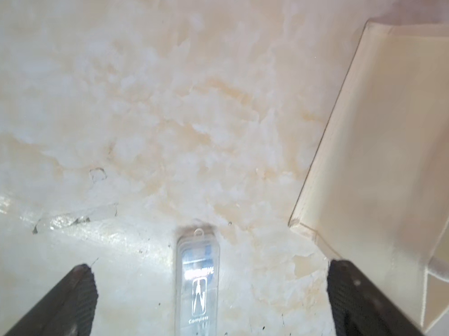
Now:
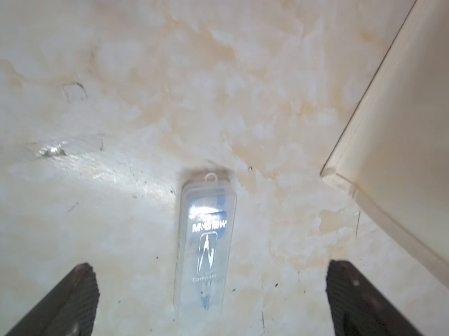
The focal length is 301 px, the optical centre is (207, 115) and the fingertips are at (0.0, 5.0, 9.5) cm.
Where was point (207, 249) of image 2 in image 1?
[199, 293]
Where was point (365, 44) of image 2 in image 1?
[308, 122]
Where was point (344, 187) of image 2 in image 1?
[308, 235]
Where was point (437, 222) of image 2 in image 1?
[366, 255]
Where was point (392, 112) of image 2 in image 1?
[335, 171]
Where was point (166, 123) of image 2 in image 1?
[163, 192]
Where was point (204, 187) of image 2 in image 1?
[194, 240]
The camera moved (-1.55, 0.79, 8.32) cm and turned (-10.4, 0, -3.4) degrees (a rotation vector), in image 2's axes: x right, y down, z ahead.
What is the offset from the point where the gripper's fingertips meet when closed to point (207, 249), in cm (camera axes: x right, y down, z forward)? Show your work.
Same point in image 1: (199, 293)
Lens distortion: small, but non-square pixels can throw off triangulation
Depth by eye ≈ 24.0 cm
Right of the camera ≈ 0.1 cm
Down from the camera ≈ 10.0 cm
Offset = (right, down, depth) - fingertips = (0.1, 10.0, 24.0) - (0.0, 5.0, 9.5) = (0.1, 5.0, 14.5) cm
If I closed now, would that point be between the fingertips? no
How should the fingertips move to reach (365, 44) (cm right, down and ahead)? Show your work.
Same point in image 1: (308, 122)
Lens distortion: small
Without the rotation = (308, 122) rotated by (10.4, 0, 3.4) degrees = (310, 73)
Parallax in x = 310 - 365 = -55 px
Pixels from centre = 310 - 207 = 103 px
Depth = (focal length * move right - pixels from centre * move ahead) / parallax = (301 * (-1.55) - 103 * 8.32) / (-55) = (-466.55 - 856.96) / (-55) = -1323.51 / (-55) = 24.1 cm
Right of the camera ≈ 12.7 cm
Down from the camera ≈ -5.3 cm
Offset = (right, down, depth) - fingertips = (12.7, -5.3, 24.1) - (0.0, 5.0, 9.5) = (12.7, -10.3, 14.6) cm
If I closed now, would that point be between the fingertips? no
